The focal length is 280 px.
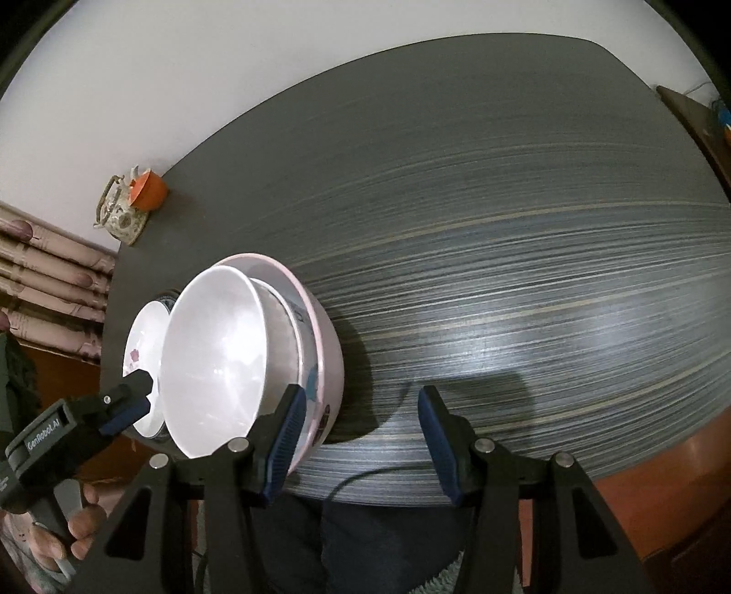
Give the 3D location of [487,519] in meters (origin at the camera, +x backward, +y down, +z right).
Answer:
(-0.047, 0.047, 0.029)

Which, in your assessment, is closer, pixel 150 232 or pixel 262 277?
pixel 262 277

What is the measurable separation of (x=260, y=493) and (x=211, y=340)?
14.5 cm

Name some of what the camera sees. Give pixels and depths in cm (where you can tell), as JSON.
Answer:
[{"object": "flowered plate", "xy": [141, 347], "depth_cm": 30.4}, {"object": "pink bowl", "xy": [324, 365]}, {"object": "white bowl", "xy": [214, 357], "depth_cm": 18.3}]

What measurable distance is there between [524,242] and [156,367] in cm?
40.2

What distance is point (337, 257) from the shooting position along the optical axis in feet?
0.74

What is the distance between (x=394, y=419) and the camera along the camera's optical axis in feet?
0.57

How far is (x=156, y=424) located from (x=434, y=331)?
0.32 m

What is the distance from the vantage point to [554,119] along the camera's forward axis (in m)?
0.17

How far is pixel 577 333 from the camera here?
0.14 meters

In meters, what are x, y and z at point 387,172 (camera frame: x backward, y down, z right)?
(-0.230, -0.130, 0.025)

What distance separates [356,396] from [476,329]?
9.3 cm

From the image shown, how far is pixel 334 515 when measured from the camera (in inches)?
7.81

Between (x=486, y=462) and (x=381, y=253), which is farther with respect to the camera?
(x=381, y=253)

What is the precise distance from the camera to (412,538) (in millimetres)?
163

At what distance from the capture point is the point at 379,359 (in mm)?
190

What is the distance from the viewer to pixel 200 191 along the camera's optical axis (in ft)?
1.21

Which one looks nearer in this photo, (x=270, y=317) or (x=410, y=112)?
(x=270, y=317)
